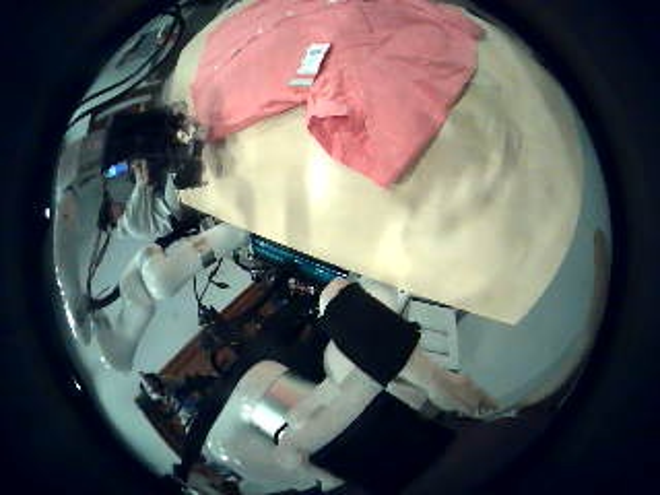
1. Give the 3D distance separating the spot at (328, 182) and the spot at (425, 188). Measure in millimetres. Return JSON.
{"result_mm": 137}
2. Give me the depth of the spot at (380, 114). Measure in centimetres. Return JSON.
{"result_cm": 14.0}
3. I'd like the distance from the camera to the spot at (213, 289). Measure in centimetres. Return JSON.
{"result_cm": 151.0}
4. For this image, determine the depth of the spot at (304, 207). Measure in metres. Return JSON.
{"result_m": 0.268}
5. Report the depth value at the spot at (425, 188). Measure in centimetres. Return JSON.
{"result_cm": 17.0}
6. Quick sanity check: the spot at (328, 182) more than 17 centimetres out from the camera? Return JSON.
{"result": true}
